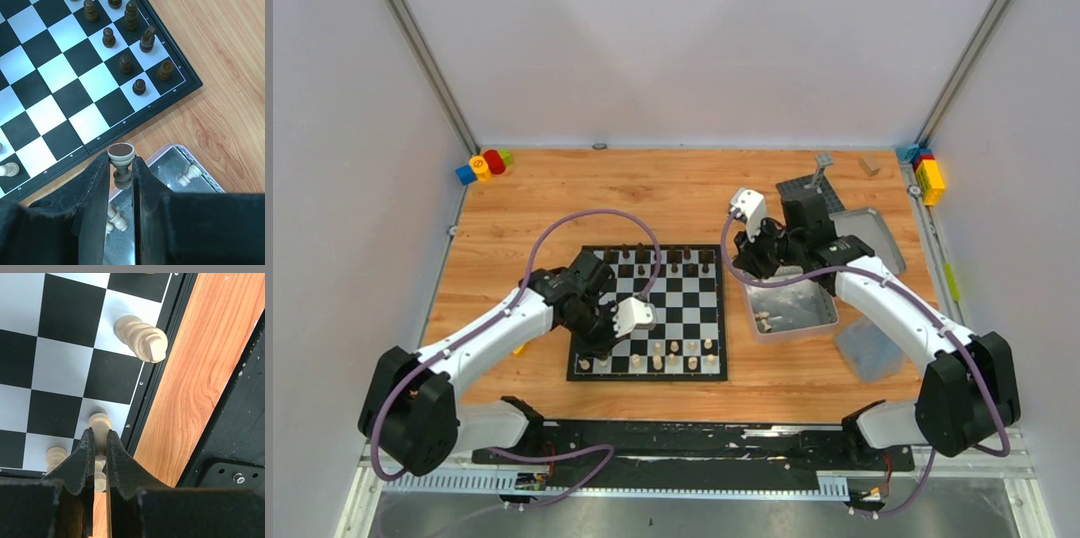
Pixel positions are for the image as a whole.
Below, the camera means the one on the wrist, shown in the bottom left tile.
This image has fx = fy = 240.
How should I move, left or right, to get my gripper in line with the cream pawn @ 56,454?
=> left
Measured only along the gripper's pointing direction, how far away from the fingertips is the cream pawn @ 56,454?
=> ~0.006 m
